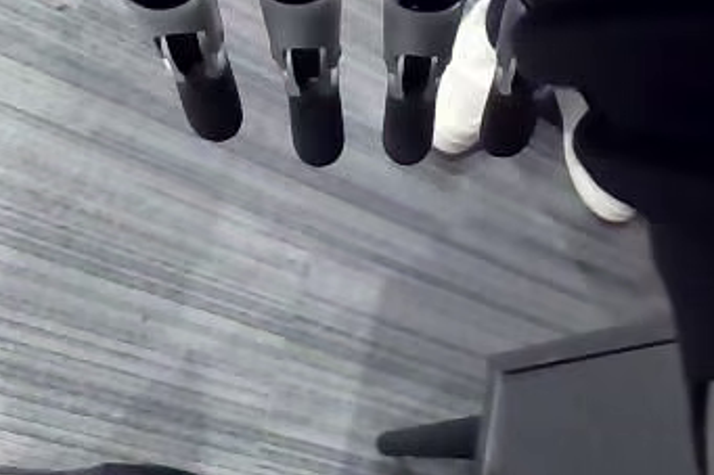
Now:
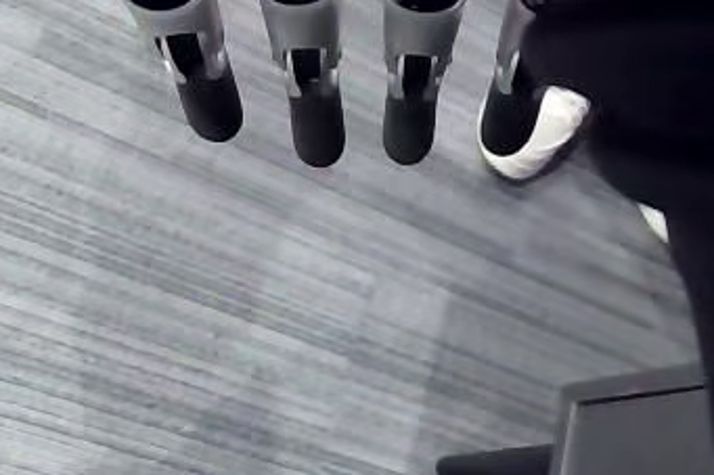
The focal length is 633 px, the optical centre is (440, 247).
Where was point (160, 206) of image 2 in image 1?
[80, 185]
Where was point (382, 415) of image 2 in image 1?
[320, 393]
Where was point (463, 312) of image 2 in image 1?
[401, 288]
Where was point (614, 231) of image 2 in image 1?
[547, 203]
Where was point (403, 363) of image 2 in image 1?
[341, 340]
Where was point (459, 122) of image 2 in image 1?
hidden
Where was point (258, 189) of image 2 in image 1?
[186, 167]
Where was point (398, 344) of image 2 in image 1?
[336, 321]
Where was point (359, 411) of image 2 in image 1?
[296, 390]
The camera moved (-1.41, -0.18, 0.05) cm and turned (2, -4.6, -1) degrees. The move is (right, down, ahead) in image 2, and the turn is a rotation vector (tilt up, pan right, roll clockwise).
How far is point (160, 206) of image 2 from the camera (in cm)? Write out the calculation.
Match in image 1: (80, 185)
Lens distortion: small
With the camera's turn undone = (80, 185) rotated by (-2, 4.6, 1) degrees = (146, 204)
Shift in x = 146 - 160 = -14 px
Pixels from centre = 146 - 440 = -294 px
Depth = (focal length * move right - pixels from centre * move ahead) / shift = (633 * (-1.41) - (-294) * 0.05) / (-14) = (-892.53 - (-14.7)) / (-14) = -877.83 / (-14) = 62.7 cm
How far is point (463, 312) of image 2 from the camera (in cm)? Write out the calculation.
Match in image 1: (401, 288)
Lens distortion: small
With the camera's turn undone = (401, 288) rotated by (-2, 4.6, 1) degrees = (451, 310)
Shift in x = 451 - 463 = -12 px
Pixels from centre = 451 - 440 = 11 px
Depth = (focal length * move right - pixels from centre * move ahead) / shift = (633 * (-1.41) - 11 * 0.05) / (-12) = (-892.53 - 0.55) / (-12) = -893.08 / (-12) = 74.4 cm
